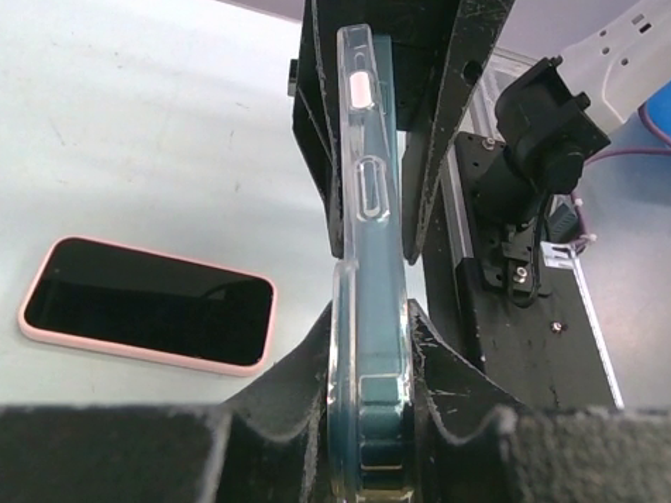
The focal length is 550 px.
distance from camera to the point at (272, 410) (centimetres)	8
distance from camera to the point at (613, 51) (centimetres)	39
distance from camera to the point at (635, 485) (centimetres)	3
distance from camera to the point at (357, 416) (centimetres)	8
